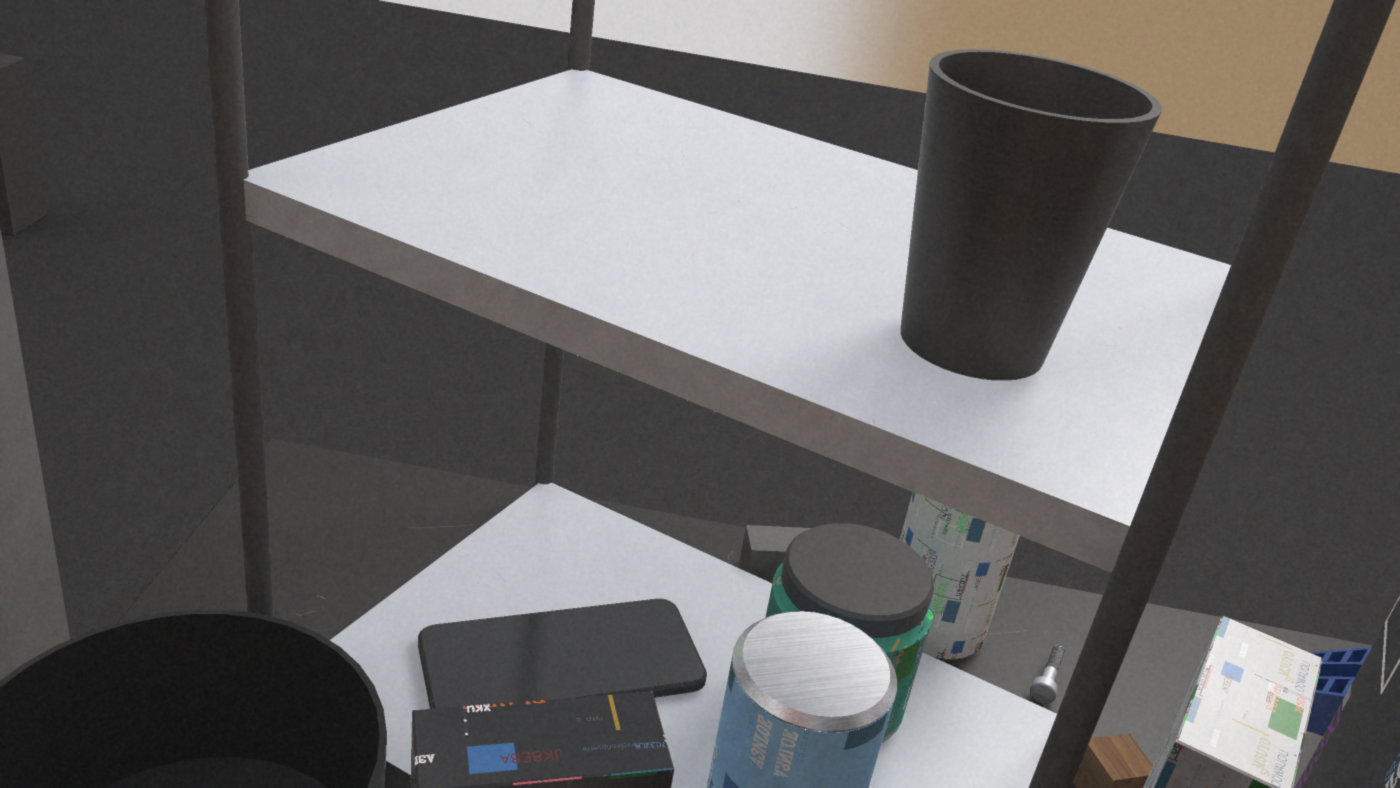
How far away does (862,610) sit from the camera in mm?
597

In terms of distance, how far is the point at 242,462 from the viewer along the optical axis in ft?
1.803

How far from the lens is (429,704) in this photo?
0.629 meters

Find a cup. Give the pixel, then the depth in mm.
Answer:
(1012, 203), 382 mm

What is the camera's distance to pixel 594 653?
2.199 ft

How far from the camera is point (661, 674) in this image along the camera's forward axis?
2.176 ft

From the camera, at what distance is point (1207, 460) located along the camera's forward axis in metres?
2.626

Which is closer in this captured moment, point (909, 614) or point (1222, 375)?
point (1222, 375)

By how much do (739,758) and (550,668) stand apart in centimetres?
15.5

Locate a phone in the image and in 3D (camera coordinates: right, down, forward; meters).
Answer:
(561, 655), at (-0.076, 0.143, 0.665)

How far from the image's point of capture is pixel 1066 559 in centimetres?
224.2

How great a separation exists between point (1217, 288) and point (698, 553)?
0.366 meters

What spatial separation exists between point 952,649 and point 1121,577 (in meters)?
0.390

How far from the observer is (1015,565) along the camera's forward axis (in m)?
2.205

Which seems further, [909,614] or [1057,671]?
[1057,671]

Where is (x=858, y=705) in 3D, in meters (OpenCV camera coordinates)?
(0.068, 0.133, 0.518)

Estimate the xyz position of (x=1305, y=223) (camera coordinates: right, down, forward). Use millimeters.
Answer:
(2034, -573, 4089)

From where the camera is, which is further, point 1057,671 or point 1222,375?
point 1057,671

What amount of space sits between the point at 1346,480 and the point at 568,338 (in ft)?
8.658
